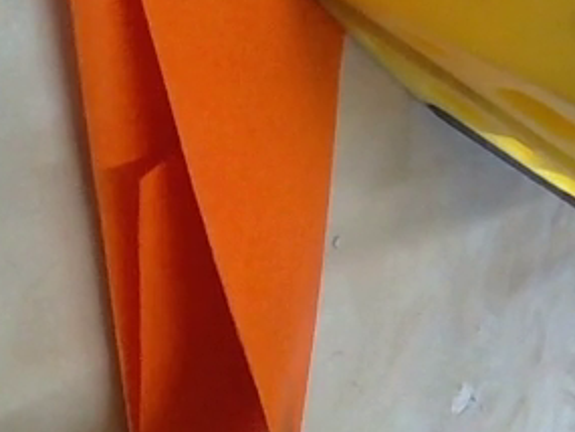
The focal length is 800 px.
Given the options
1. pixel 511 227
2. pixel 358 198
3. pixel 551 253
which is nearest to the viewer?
pixel 358 198

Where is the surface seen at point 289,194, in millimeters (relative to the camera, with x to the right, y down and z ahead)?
(0, -2, 91)

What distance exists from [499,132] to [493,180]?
0.155 feet

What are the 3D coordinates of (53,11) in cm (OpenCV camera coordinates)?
(-1.9, -1.7, 6.5)

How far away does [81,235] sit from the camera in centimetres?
7.2

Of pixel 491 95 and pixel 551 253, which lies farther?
pixel 551 253

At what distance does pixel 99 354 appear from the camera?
0.077 meters

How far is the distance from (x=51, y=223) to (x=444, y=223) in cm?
8.3

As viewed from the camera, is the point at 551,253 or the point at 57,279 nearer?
the point at 57,279

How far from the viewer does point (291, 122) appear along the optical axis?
0.089 m

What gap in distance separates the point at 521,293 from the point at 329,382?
0.259ft

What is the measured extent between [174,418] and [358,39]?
0.049m

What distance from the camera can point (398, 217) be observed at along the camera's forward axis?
123mm

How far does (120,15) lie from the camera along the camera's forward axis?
6.8cm

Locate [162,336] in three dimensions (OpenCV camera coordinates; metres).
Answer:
(-0.013, 0.012, 0.080)

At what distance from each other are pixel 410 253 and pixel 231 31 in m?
0.062

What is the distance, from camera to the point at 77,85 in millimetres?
69

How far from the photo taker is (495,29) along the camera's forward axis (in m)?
0.070

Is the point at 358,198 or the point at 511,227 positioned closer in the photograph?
the point at 358,198

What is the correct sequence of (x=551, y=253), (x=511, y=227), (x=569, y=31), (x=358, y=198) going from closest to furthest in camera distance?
(x=569, y=31)
(x=358, y=198)
(x=511, y=227)
(x=551, y=253)

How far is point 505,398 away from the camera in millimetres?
184

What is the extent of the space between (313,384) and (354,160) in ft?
0.104

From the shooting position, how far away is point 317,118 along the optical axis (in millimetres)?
94
